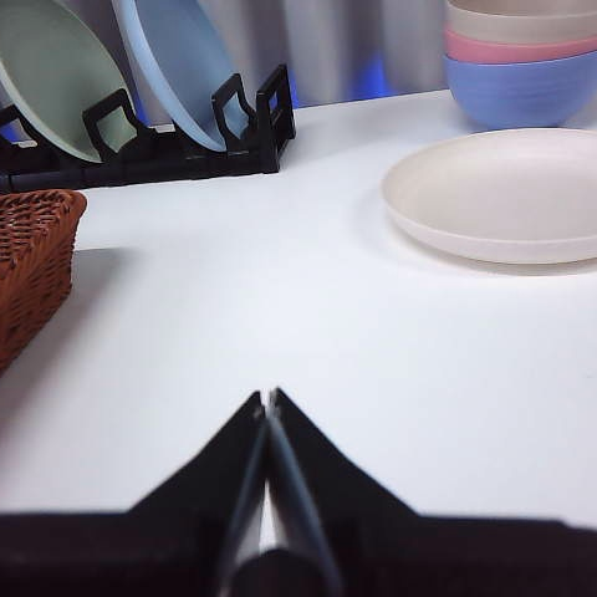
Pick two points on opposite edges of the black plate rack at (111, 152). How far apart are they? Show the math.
True span ≈ 9.6 cm
Edge pixels: (104, 98), (116, 184)
Span in pixels = √((116 - 104)² + (184 - 98)²) = 87 px
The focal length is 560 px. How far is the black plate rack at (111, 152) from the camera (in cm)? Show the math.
Depth = focal length × true span / span in pixels = 560 × 9.6 / 87 = 61.8 cm
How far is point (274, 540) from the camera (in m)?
0.222
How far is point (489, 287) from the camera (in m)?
0.341
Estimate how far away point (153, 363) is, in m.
0.332
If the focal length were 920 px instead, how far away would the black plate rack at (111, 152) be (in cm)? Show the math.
Depth = focal length × true span / span in pixels = 920 × 9.6 / 87 = 101.5 cm
